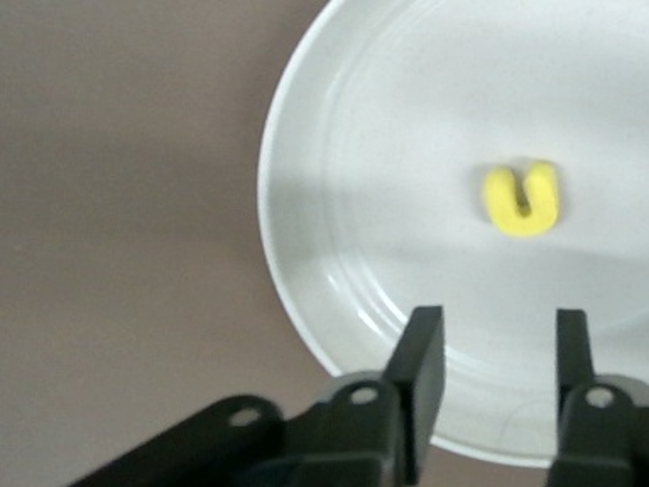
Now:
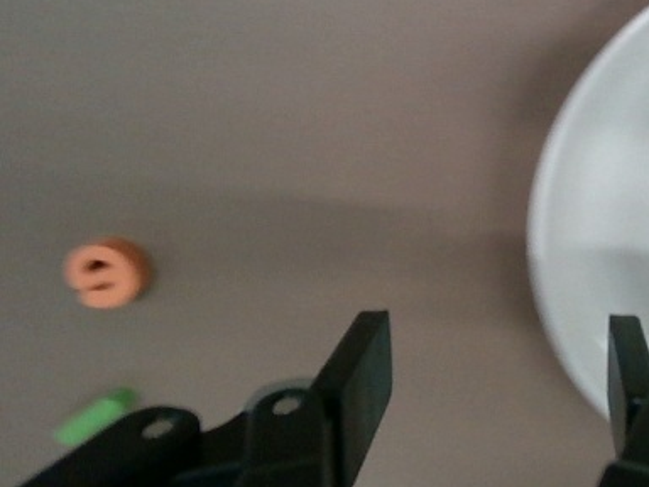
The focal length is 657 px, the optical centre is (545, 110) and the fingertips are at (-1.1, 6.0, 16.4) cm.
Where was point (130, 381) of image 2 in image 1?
out of view
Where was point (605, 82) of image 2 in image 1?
[353, 21]
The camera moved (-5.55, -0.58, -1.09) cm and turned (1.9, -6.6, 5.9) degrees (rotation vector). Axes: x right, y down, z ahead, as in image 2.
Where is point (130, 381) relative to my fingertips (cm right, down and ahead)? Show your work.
In image 1: out of view, so can't triangulate
Depth by eye ≈ 26.6 cm
Right of the camera ≈ -17.0 cm
Down from the camera ≈ 11.1 cm
Offset = (right, down, depth) - fingertips = (-17.0, 11.1, 26.6) - (-1.1, 6.0, 16.4) = (-15.9, 5.1, 10.2) cm
Between the fingers? no
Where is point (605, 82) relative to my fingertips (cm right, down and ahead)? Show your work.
In image 1: (353, 21)
Lens distortion: small
With the camera's turn undone = (353, 21) rotated by (-1.9, 6.6, -5.9) degrees = (427, 61)
Disparity in x = 427 - 605 = -178 px
Pixels from centre = 427 - 545 = -118 px
Depth = (focal length × move right - pixels from centre × move ahead) / disparity = (657 × (-5.55) - (-118) × (-1.09)) / (-178) = (-3646.35 - 128.62) / (-178) = -3774.97 / (-178) = 21.2 cm
Right of the camera = (x - centre x) × depth / focal length = (605 - 545) × 21.2 / 657 = 1.9 cm
Down from the camera = (y - centre y) × depth / focal length = (82 - 110) × 21.2 / 657 = -0.9 cm
Offset = (right, down, depth) - fingertips = (1.9, -0.9, 21.2) - (-1.1, 6.0, 16.4) = (3.0, -6.9, 4.8) cm
Between the fingers? no
